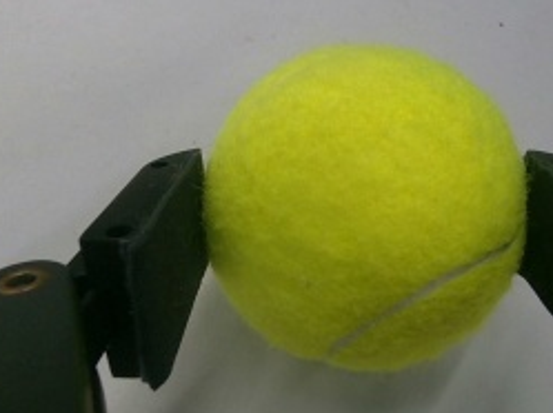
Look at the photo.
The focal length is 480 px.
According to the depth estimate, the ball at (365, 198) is 8.0 cm from the camera.
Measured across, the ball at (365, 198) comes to 6.4 cm.
